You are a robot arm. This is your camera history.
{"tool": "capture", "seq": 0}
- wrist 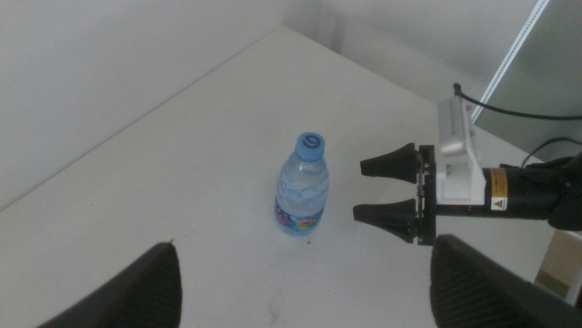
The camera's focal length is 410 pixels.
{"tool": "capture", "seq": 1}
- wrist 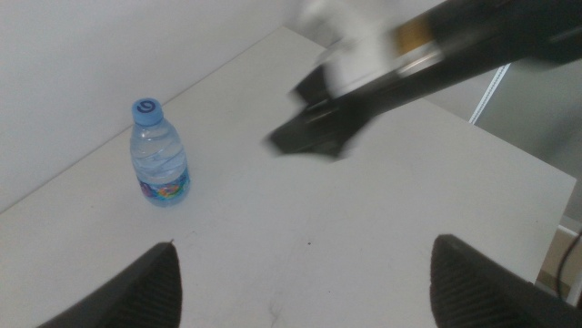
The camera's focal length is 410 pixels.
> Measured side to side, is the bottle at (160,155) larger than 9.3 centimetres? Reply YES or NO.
NO.
